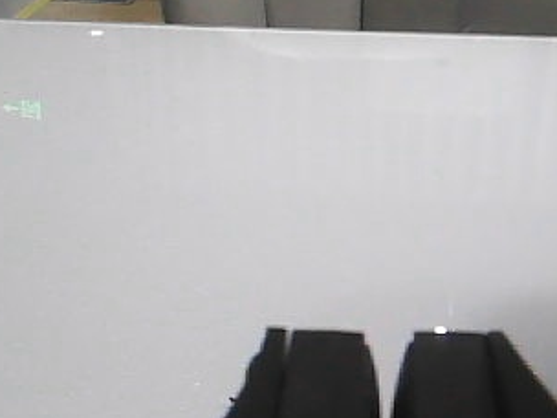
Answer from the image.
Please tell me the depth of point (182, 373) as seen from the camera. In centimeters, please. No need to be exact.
roughly 40 centimeters
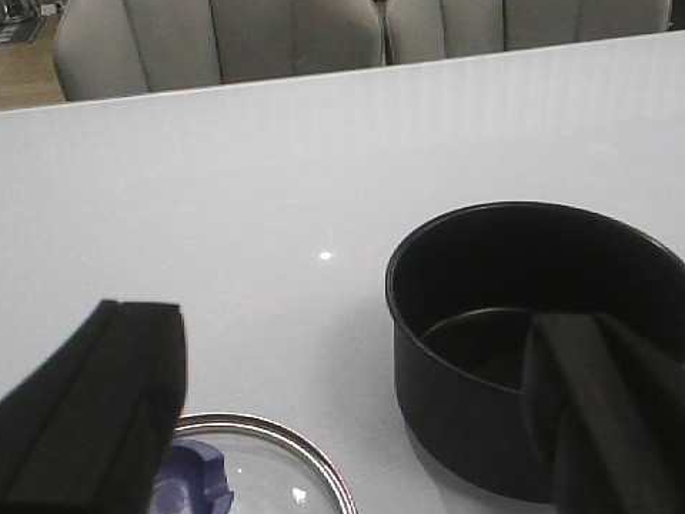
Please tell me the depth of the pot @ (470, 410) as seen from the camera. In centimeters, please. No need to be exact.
roughly 35 centimeters
